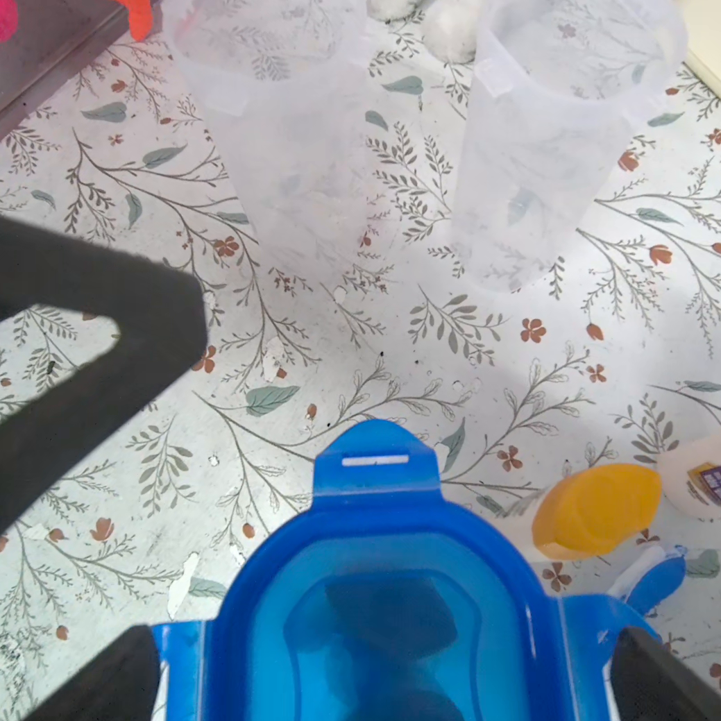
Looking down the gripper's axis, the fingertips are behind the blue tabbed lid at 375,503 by 0.03 meters.
